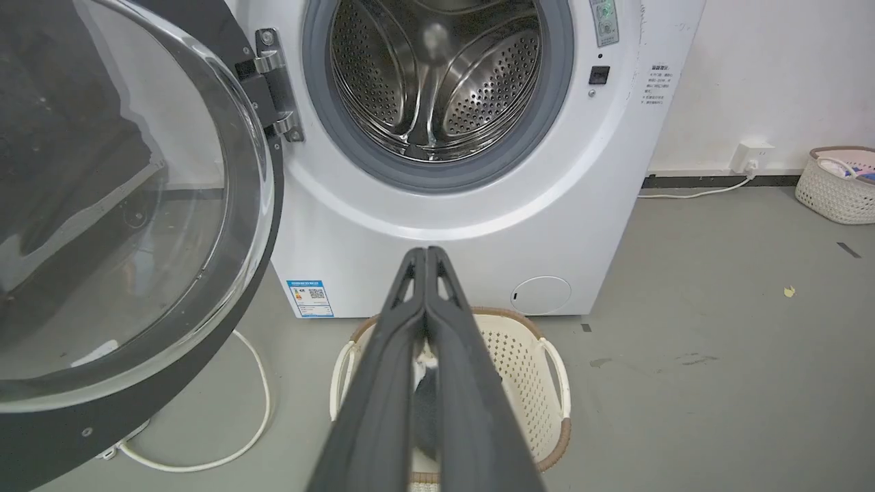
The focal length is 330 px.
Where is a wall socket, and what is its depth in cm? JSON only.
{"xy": [752, 158], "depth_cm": 98.5}
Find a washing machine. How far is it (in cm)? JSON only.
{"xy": [411, 69], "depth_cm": 75.6}
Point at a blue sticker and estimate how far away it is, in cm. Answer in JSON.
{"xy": [308, 289], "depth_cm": 63.9}
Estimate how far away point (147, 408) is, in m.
0.319
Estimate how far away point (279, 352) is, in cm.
66.9
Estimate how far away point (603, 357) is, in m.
0.637
